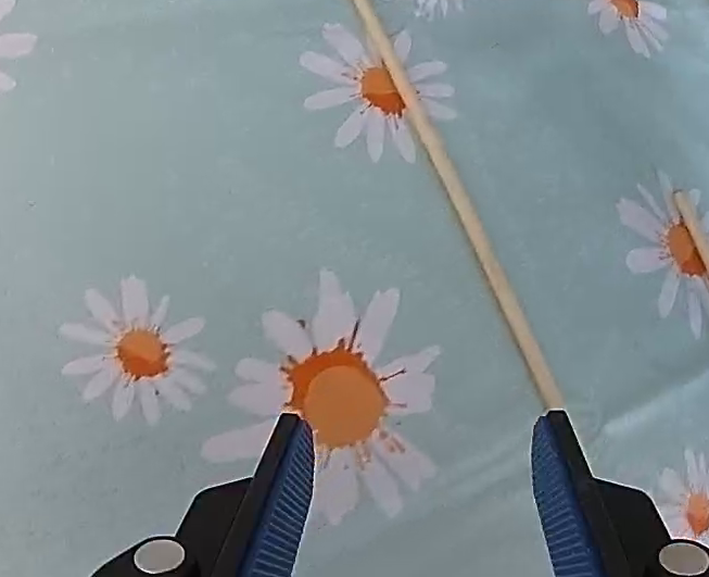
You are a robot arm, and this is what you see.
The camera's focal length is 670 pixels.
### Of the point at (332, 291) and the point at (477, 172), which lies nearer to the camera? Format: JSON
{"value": "point at (332, 291)"}

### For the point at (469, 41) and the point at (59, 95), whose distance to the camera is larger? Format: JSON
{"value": "point at (469, 41)"}

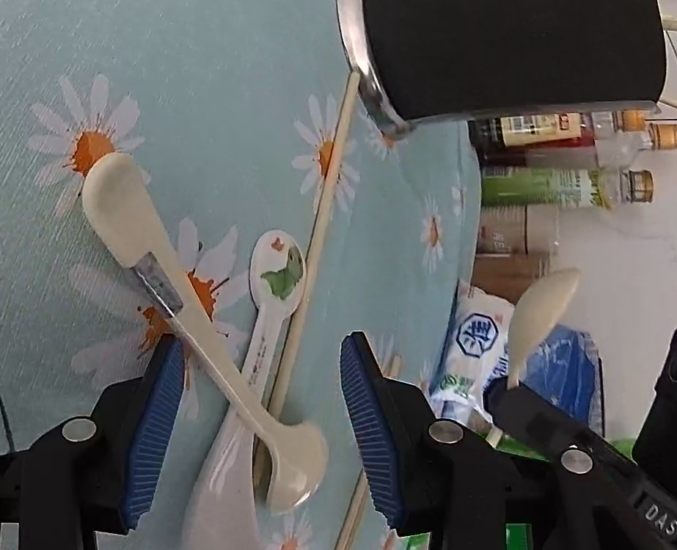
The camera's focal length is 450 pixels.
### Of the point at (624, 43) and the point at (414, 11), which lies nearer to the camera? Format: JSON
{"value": "point at (624, 43)"}

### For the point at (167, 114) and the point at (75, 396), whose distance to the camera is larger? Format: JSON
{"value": "point at (167, 114)"}

